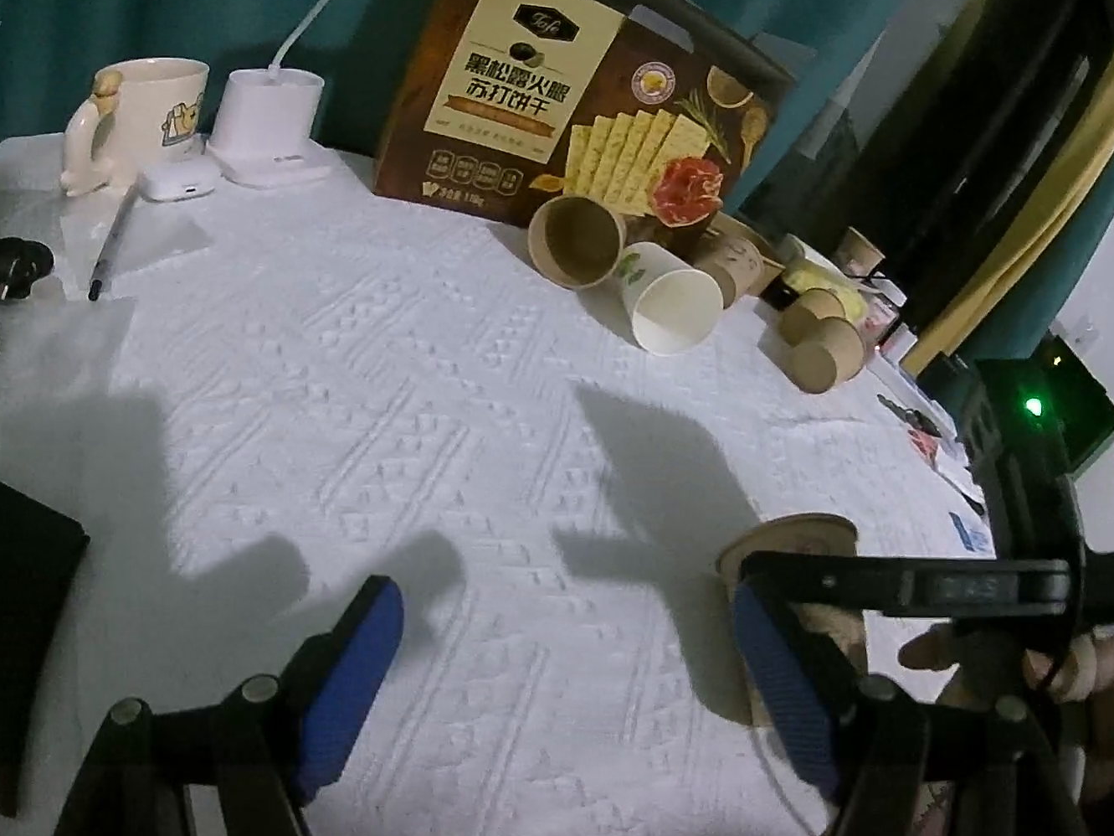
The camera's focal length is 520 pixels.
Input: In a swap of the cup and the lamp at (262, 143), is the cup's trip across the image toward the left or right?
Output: left
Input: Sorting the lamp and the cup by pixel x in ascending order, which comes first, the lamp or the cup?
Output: the lamp
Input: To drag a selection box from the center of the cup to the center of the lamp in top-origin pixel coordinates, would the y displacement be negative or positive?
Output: negative
